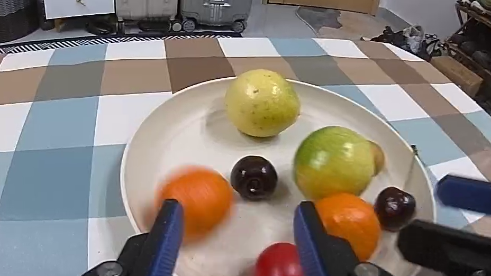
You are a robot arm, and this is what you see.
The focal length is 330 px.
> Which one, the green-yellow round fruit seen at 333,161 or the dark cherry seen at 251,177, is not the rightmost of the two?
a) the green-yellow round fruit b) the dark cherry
b
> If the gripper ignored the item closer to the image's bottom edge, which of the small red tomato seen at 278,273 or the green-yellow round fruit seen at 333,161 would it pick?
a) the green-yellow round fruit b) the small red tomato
a
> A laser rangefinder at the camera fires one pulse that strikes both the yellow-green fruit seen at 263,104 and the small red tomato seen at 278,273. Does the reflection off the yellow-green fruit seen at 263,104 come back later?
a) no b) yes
b
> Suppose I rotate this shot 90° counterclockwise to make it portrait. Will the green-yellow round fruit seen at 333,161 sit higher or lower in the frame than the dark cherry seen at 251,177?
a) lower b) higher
b
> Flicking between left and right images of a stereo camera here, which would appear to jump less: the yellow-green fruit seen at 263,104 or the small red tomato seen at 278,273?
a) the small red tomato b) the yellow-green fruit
b
